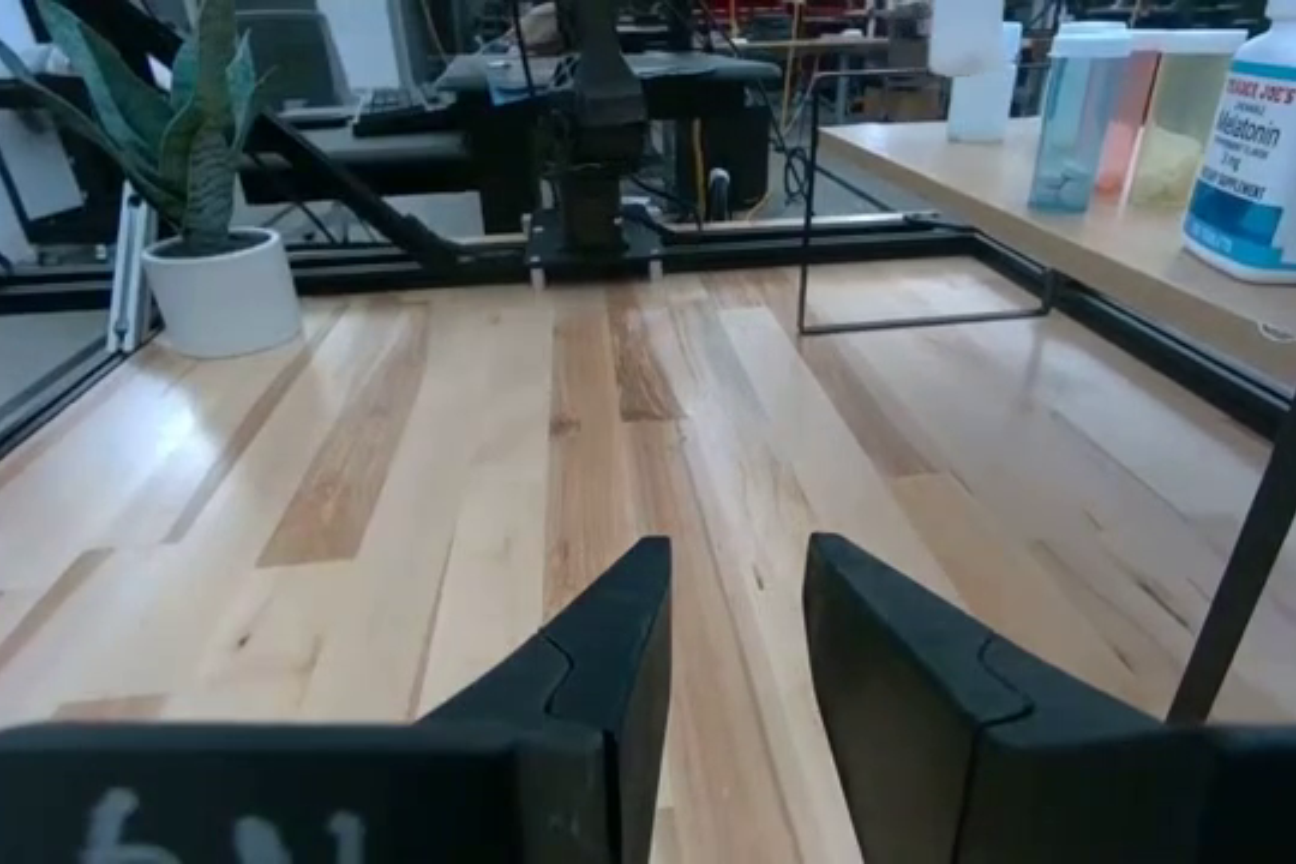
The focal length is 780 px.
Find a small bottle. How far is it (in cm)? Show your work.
Location: (1086, 51)
Opposite edges: (1042, 113), (1108, 123)
Apparent size = √((1108 − 1042)² + (123 − 113)²) = 67 px
True size ≈ 2.4 cm
Distance = focal length × true size ÷ apparent size = 780 × 2.4 ÷ 67 = 27.9 cm
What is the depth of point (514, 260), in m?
0.72
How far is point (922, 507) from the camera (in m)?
0.39
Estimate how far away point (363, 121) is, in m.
1.13
